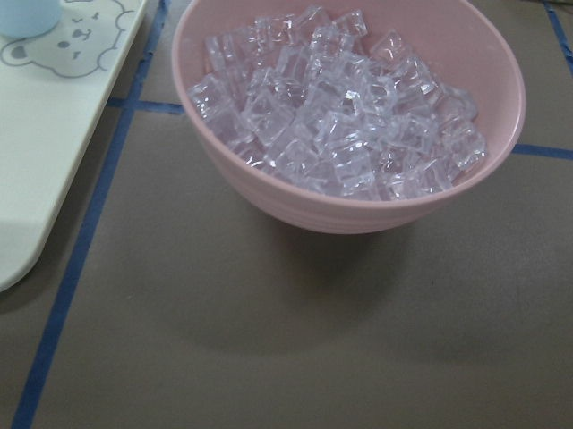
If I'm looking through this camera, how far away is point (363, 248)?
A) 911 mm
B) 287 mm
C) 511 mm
B
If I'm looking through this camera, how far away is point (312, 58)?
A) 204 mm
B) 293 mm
B
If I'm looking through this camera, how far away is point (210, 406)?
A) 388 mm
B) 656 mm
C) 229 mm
C
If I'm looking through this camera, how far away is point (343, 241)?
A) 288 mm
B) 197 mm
A
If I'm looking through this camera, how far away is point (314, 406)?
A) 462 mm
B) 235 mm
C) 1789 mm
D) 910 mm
B
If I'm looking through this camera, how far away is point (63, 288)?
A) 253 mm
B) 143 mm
A
